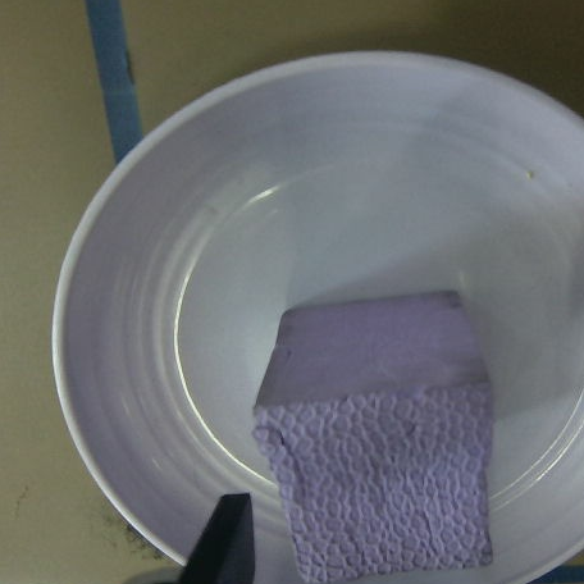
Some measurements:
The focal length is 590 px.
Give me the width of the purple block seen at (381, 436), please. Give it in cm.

5.7 cm.

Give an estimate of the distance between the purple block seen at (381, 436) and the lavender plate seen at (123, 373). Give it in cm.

9.9 cm.

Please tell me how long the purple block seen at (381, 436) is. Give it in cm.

8.2 cm.

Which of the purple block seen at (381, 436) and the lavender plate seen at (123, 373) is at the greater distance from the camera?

The lavender plate.

